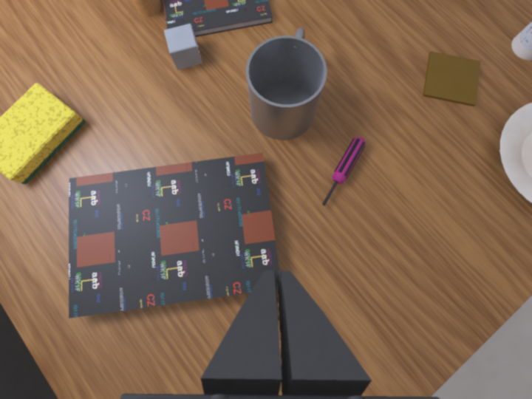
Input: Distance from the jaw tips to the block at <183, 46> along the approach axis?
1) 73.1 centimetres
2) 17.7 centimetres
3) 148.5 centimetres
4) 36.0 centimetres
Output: 4) 36.0 centimetres
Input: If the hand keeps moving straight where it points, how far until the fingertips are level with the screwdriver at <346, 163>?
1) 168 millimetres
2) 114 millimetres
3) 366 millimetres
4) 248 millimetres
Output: 4) 248 millimetres
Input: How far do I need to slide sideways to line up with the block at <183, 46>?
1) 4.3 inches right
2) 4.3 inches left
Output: 2) 4.3 inches left
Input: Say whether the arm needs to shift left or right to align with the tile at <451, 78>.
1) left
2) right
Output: 2) right
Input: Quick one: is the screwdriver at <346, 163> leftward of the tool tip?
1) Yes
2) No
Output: 2) No
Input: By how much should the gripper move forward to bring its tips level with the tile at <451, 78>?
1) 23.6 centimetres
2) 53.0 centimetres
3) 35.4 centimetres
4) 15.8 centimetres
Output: 3) 35.4 centimetres
